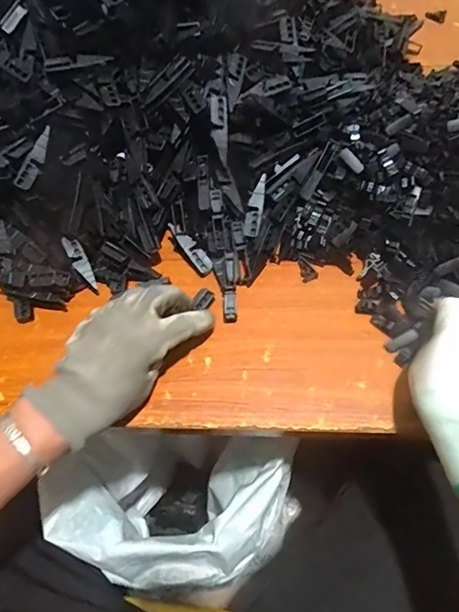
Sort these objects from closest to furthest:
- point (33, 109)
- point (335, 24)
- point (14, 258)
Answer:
point (33, 109) → point (14, 258) → point (335, 24)

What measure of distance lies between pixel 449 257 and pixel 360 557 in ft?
1.02

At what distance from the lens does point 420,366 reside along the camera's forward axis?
1.155ft

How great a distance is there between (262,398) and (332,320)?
10.8 centimetres

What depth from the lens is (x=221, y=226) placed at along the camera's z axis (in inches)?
18.27

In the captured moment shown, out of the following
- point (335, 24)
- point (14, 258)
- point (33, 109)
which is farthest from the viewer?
point (335, 24)

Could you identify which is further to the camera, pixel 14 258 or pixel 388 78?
pixel 388 78

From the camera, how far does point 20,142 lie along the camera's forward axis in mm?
434

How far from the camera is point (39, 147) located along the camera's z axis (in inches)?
17.31

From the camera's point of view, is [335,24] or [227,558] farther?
[335,24]

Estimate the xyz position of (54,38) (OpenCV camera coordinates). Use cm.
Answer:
(-17.2, -26.3, 43.3)

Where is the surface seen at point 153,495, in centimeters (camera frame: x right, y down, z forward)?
(-14.2, 35.2, 81.7)

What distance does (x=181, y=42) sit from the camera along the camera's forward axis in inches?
17.18

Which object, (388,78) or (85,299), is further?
(388,78)

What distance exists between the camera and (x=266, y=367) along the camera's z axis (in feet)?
1.38

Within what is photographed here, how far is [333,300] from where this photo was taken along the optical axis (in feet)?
1.49

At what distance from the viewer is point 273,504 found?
55.6 centimetres

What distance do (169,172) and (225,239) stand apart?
0.303 feet

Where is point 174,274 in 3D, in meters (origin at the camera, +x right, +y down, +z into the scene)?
(-0.060, -0.034, 0.474)

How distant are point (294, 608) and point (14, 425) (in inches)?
13.31

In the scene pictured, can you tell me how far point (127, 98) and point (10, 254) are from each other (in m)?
0.20

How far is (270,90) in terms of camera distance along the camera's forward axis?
0.45m

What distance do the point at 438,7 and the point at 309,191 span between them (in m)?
0.46
